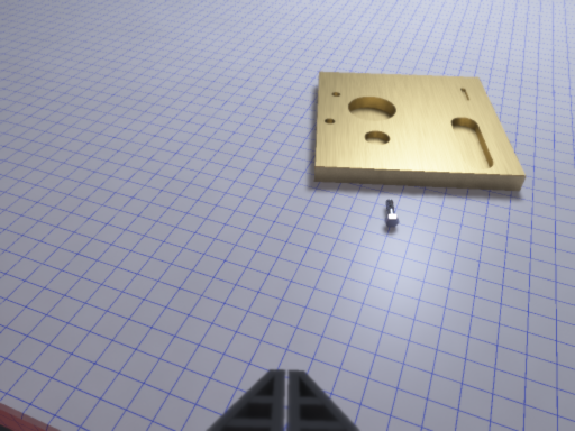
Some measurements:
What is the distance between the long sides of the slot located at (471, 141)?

2.1 cm

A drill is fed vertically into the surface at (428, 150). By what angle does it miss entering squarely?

0 deg

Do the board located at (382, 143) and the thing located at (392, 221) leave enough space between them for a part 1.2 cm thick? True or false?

True

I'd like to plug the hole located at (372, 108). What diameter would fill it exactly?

3.9 cm

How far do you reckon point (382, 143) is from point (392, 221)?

8.4 cm

